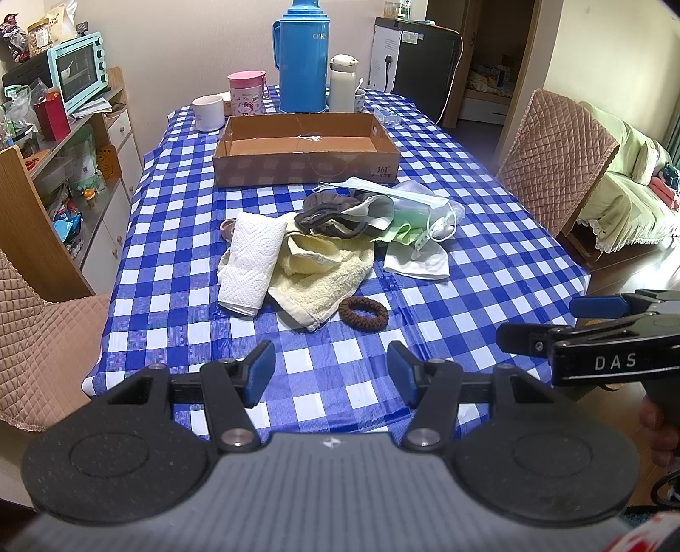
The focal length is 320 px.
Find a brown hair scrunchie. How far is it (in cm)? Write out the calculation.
Position in the image: (364, 312)
Edge pixels: (338, 307), (388, 320)
Apparent size = sqrt((388 - 338)^2 + (320 - 307)^2) = 52 px
Real size ≈ 6.1 cm
Depth = focal length * real size / apparent size = 320 * 6.1 / 52 = 37.5 cm
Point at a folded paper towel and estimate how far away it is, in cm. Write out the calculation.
Position in the image: (251, 263)
Edge pixels: (233, 310), (262, 215)
Apparent size = sqrt((262 - 233)^2 + (310 - 215)^2) = 99 px
Real size ≈ 11.9 cm
Depth = focal length * real size / apparent size = 320 * 11.9 / 99 = 38.5 cm
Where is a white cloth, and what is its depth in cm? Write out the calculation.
Position in the image: (421, 261)
Edge pixels: (384, 260), (449, 260)
Apparent size = 449 - 384 = 65 px
Real size ≈ 9.2 cm
Depth = focal length * real size / apparent size = 320 * 9.2 / 65 = 45.3 cm
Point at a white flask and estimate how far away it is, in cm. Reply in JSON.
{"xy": [343, 83], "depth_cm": 70.8}
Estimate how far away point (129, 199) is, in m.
1.24
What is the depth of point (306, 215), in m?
0.42
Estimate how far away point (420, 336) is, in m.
0.36
